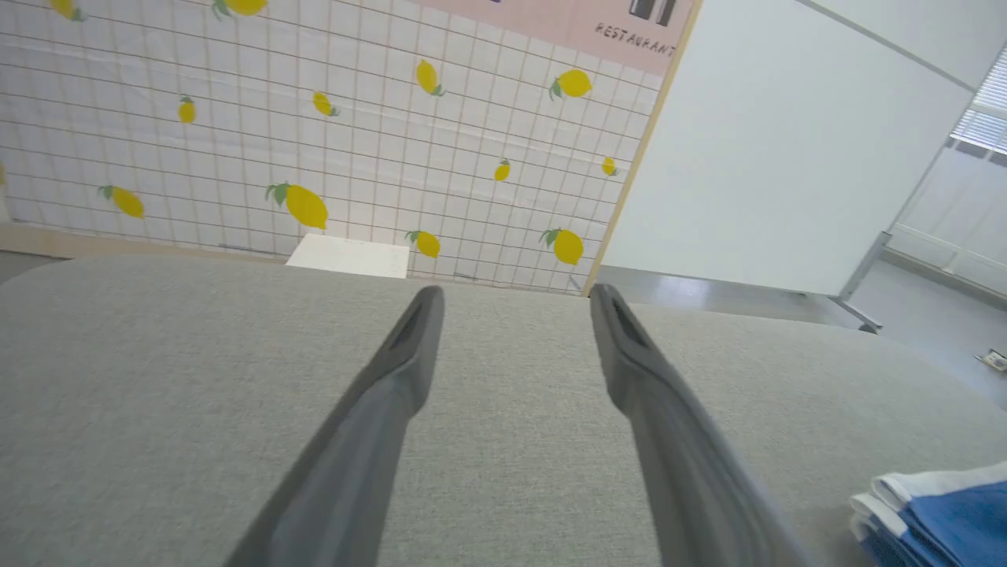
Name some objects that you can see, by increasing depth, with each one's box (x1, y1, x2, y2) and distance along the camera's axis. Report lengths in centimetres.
1. white rectangular board: [286, 234, 409, 279]; 78.5 cm
2. lemon print backdrop: [0, 0, 690, 293]; 78.7 cm
3. large white panel: [603, 0, 970, 295]; 107.2 cm

